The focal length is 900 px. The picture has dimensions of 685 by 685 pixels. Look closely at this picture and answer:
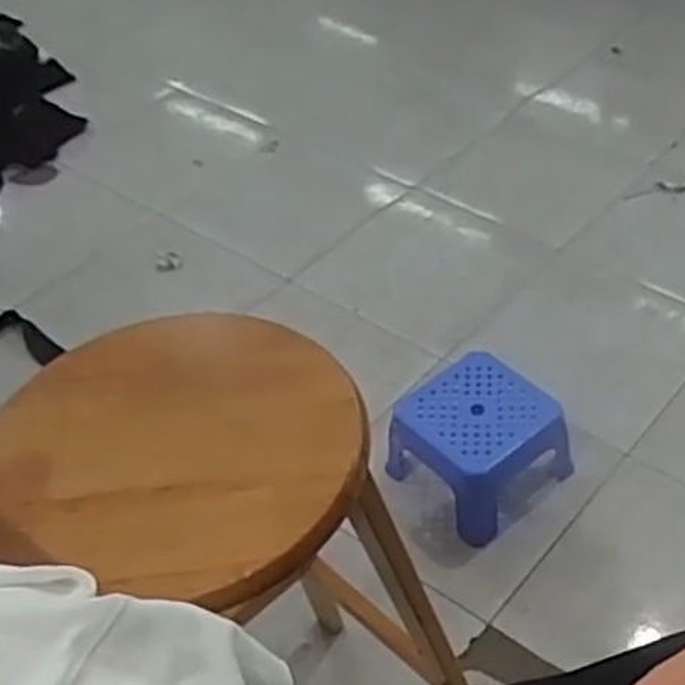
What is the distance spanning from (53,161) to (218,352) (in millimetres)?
1733

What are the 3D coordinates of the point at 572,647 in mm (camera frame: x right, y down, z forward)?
(328, 438, 1220)

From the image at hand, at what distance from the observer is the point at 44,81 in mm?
2518

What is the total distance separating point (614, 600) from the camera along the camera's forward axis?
126.4 cm

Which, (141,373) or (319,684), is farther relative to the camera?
(319,684)

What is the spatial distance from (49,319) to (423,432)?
2.905 ft

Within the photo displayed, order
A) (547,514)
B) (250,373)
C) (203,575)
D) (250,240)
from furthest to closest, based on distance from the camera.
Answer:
(250,240), (547,514), (250,373), (203,575)

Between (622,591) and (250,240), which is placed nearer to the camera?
(622,591)

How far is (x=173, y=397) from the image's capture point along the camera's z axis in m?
0.727

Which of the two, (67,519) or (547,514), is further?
(547,514)

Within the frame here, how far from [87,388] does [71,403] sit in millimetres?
19

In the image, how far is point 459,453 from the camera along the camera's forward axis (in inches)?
52.99

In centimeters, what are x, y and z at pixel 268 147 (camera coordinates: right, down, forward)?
(-16.2, -45.5, 228.3)

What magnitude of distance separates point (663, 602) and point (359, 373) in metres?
0.710

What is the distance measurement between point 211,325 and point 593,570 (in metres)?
0.805

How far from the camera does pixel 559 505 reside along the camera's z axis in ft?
4.577

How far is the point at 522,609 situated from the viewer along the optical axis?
1281 millimetres

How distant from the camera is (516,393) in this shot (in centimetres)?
140.9

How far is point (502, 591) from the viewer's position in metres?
1.308

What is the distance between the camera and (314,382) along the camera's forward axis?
707 mm

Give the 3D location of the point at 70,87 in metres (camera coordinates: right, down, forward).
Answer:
(-0.672, -0.633, 2.525)

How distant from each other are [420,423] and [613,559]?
36.6cm

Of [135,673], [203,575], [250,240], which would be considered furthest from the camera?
[250,240]
